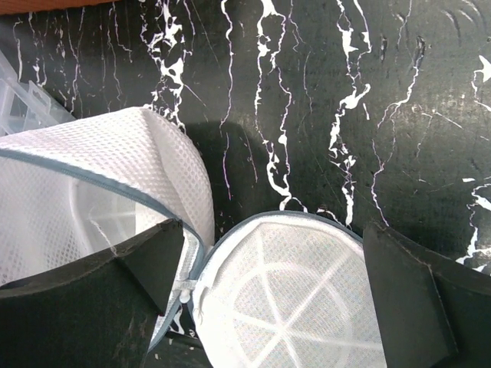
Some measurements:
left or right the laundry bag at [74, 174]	left
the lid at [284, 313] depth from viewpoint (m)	0.229
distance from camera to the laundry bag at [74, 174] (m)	0.181
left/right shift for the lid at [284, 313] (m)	right: 0.005
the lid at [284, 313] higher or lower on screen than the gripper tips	lower
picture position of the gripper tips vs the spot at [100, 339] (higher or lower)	higher
